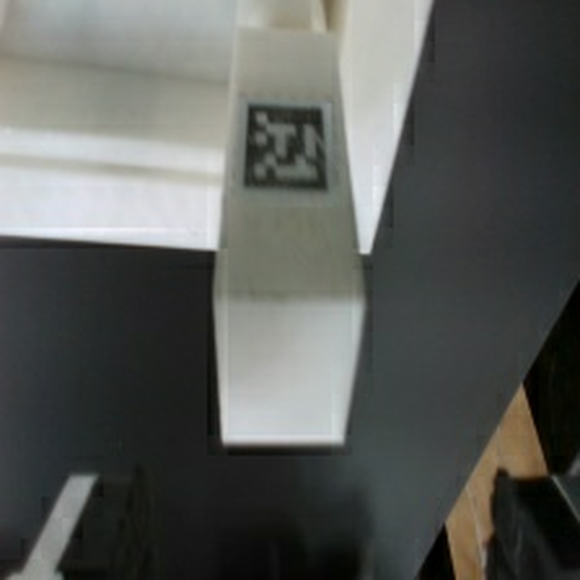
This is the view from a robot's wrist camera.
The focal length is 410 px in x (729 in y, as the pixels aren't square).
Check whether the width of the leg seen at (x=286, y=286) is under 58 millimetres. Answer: Yes
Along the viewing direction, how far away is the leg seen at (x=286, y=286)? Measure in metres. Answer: 0.085 metres
